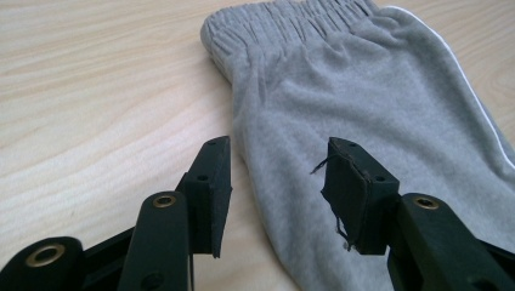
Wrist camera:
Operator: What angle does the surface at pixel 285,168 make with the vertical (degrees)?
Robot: 64°
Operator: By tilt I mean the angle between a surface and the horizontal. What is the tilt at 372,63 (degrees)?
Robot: 21°
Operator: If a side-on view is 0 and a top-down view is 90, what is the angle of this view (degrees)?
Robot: 60°
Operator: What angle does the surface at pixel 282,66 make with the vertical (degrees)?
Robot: 49°
